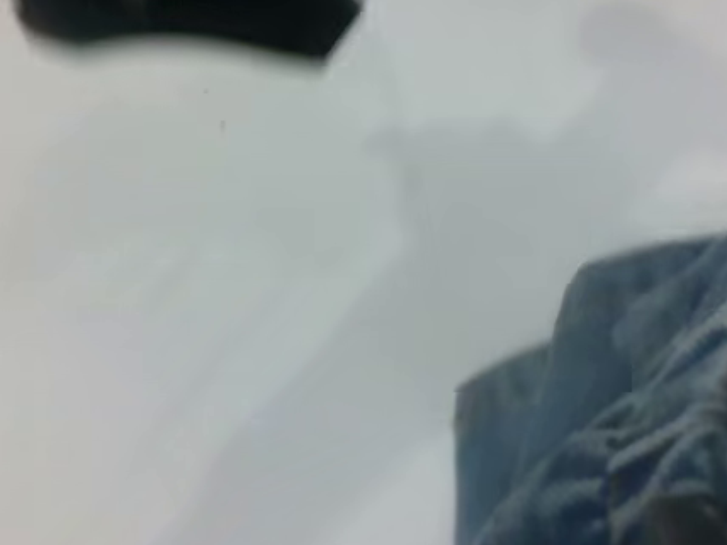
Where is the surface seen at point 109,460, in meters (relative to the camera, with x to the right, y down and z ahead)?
(-0.099, 0.074, 0.402)

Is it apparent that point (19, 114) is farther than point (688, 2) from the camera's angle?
Yes

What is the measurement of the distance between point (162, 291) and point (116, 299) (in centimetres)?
2.9

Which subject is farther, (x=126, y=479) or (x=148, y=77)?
(x=148, y=77)

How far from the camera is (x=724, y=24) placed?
0.330 meters

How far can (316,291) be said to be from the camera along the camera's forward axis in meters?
0.380

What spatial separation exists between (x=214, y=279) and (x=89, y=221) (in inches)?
4.43

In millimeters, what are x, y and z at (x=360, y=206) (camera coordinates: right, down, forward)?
(-1, -25, 389)

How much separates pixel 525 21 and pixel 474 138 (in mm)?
51

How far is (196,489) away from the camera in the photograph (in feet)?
1.199

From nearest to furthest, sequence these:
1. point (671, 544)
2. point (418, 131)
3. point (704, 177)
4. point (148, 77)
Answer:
1. point (671, 544)
2. point (704, 177)
3. point (418, 131)
4. point (148, 77)

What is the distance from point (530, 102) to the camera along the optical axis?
0.363 m

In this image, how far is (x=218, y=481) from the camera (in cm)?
36.1

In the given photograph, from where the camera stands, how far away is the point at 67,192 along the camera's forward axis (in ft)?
1.732

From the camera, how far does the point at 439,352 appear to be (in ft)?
1.083

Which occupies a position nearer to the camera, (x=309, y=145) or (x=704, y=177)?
(x=704, y=177)

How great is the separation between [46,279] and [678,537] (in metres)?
0.430

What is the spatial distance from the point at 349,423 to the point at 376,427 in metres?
0.012

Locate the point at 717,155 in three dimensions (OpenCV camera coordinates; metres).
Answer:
(0.103, -0.034, 0.306)

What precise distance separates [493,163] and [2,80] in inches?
15.74

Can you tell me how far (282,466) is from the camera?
34.6cm

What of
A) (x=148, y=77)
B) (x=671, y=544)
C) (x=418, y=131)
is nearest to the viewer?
(x=671, y=544)

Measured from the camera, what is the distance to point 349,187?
0.398 metres
